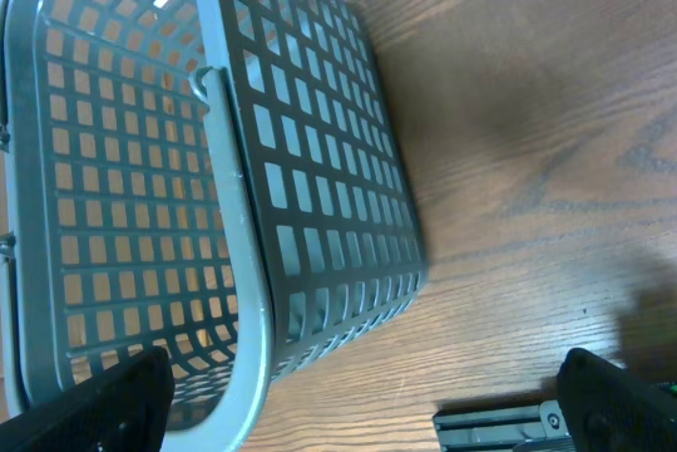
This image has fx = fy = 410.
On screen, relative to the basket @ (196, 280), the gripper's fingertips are lower.
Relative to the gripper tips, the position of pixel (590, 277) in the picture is higher.
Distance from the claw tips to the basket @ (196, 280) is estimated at 335 mm.
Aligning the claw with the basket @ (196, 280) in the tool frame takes 158 mm to the left and 146 mm down.
